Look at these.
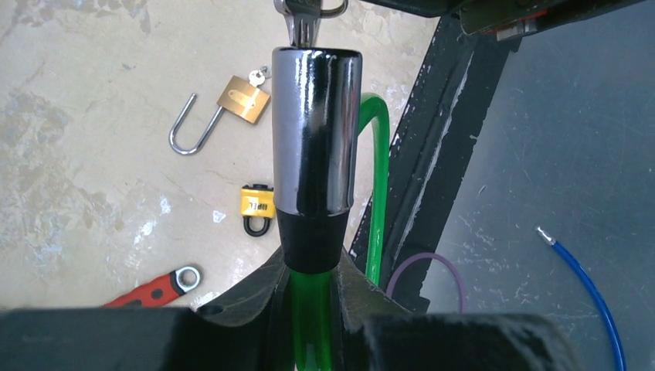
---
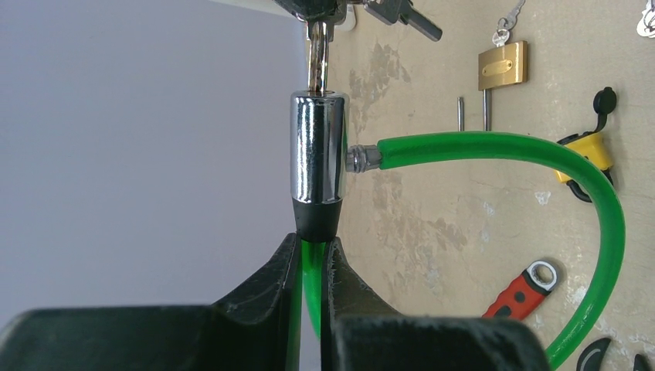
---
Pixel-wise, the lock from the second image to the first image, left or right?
left
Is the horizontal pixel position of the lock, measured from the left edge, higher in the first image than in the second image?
no
